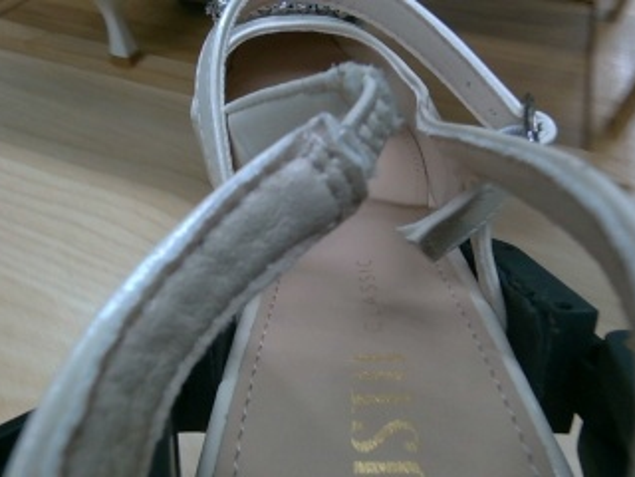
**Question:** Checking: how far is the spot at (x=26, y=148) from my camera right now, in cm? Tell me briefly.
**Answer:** From the lens, the spot at (x=26, y=148) is about 24.4 centimetres away.

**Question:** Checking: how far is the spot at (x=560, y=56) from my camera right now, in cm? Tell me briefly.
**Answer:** From the lens, the spot at (x=560, y=56) is about 28.4 centimetres away.

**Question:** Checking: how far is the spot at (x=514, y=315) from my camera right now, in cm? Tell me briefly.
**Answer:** From the lens, the spot at (x=514, y=315) is about 7.5 centimetres away.

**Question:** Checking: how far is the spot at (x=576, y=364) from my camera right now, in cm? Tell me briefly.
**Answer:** From the lens, the spot at (x=576, y=364) is about 6.7 centimetres away.

